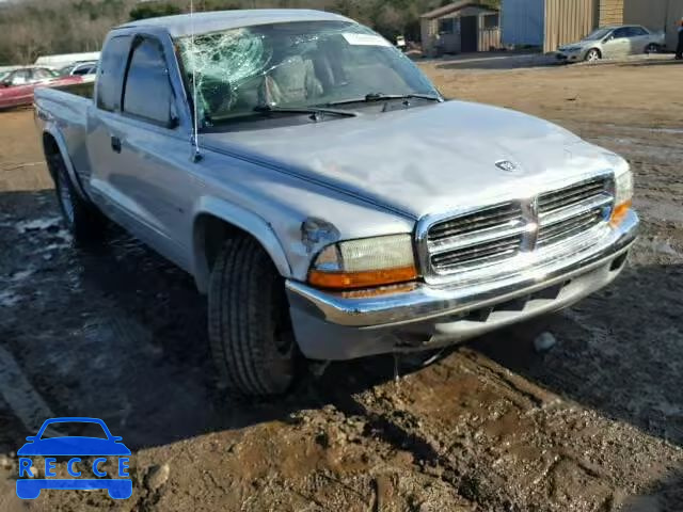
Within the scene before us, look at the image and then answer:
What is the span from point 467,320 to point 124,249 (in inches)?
160

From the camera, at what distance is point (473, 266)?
290cm

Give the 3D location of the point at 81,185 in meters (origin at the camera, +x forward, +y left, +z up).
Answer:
(5.70, 2.10, 0.57)

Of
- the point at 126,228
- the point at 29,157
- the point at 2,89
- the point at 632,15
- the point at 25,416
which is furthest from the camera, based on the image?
the point at 632,15

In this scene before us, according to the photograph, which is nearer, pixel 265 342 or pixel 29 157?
pixel 265 342

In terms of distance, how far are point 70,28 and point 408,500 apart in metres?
62.5

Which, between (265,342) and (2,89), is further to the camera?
(2,89)

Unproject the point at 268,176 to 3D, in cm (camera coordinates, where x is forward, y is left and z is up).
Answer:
(312, 32, 35)

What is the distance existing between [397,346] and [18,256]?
4431 millimetres

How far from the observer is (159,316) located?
180 inches

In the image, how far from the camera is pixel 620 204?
3447 mm

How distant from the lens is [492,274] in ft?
9.52

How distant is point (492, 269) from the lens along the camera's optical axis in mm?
2924

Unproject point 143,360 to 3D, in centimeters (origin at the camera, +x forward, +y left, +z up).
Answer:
(397, 112, -59)

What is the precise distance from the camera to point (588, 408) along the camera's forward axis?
318 cm

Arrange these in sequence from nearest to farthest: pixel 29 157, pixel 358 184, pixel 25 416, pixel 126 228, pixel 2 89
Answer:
pixel 358 184 < pixel 25 416 < pixel 126 228 < pixel 29 157 < pixel 2 89

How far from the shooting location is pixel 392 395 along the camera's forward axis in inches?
134

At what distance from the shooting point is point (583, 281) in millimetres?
3275

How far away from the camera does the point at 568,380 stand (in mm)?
3422

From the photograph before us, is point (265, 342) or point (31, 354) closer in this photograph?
point (265, 342)

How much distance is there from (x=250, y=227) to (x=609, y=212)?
1.73 meters

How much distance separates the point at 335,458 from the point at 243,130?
172 centimetres

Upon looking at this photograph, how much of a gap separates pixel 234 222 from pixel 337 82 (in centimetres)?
142
